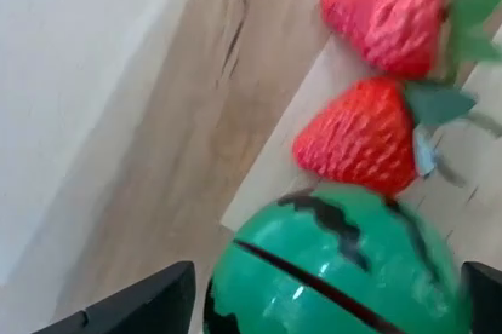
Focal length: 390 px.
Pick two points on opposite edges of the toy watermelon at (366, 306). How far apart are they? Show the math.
True span ~ 5.7 cm
Edges: (205, 306), (469, 306)
Span in pixels = 469 - 205 = 264 px
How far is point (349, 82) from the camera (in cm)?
12.0
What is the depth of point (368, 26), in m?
0.097
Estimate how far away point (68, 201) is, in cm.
11.4
